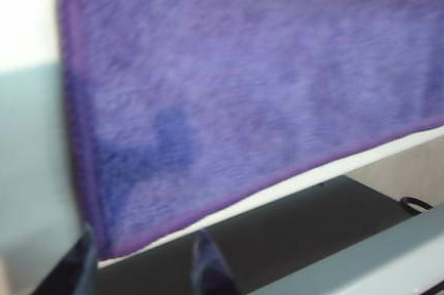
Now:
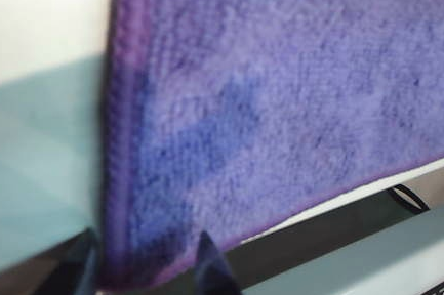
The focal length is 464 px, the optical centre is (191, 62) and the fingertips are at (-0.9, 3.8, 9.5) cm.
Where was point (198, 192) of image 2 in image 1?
[154, 167]
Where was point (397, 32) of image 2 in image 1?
[301, 28]
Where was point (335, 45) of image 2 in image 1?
[250, 42]
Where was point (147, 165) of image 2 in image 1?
[105, 144]
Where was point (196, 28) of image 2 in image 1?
[122, 32]
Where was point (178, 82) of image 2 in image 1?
[118, 76]
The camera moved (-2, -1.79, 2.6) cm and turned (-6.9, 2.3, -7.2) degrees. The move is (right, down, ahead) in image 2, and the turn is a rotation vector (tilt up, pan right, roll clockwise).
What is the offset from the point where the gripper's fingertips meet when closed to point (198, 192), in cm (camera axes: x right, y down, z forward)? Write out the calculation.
Match in image 1: (154, 167)
Lens distortion: small
Without the rotation = (154, 167) rotated by (6.9, -2.3, 7.2) degrees = (127, 104)
Disparity in y = 104 - 192 = -88 px
Pixels from centre = 104 - 62 = 42 px
Depth = (focal length * move down - pixels from centre * move ahead) / disparity = (464 * (-1.79) - 42 * 2.6) / (-88) = (-830.56 - 109.2) / (-88) = -939.76 / (-88) = 10.7 cm
Right of the camera = (x - centre x) * depth / focal length = (198 - 191) * 10.7 / 464 = 0.2 cm
Down from the camera = (y - centre y) * depth / focal length = (192 - 62) * 10.7 / 464 = 3.0 cm
From the fingertips = (right, down, depth) - fingertips = (0.2, 3.0, 10.7) - (-0.9, 3.8, 9.5) = (1.1, -0.8, 1.2) cm
Between the fingers? maybe
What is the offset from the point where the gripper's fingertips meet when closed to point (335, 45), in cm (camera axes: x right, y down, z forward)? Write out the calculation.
Match in image 1: (250, 42)
Lens distortion: small
Without the rotation = (250, 42) rotated by (6.9, -2.3, 7.2) degrees = (237, -8)
Disparity in x = 237 - 335 = -98 px
Pixels from centre = 237 - 191 = 46 px
Depth = (focal length * move right - pixels from centre * move ahead) / disparity = (464 * (-2) - 46 * 2.6) / (-98) = (-928 - 119.6) / (-98) = -1047.6 / (-98) = 10.7 cm
Right of the camera = (x - centre x) * depth / focal length = (335 - 191) * 10.7 / 464 = 3.3 cm
Down from the camera = (y - centre y) * depth / focal length = (45 - 62) * 10.7 / 464 = -0.4 cm
From the fingertips = (right, down, depth) - fingertips = (3.3, -0.4, 10.7) - (-0.9, 3.8, 9.5) = (4.2, -4.2, 1.2) cm
Between the fingers? no
